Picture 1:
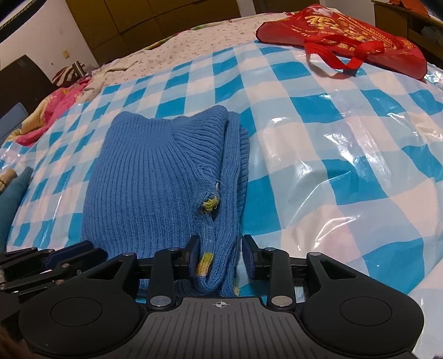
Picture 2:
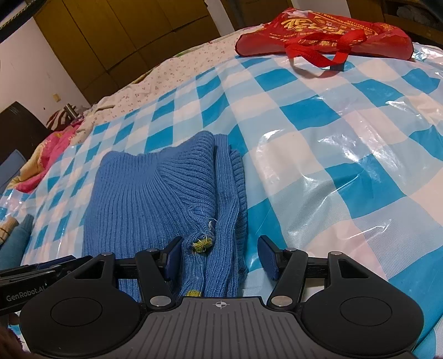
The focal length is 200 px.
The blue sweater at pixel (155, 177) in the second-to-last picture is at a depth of 19 cm.
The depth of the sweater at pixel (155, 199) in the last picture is 18 cm.
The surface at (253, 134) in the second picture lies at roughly 22 cm from the camera.
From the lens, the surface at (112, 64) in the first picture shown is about 66 cm away.
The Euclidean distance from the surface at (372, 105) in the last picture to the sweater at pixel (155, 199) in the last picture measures 26 cm.
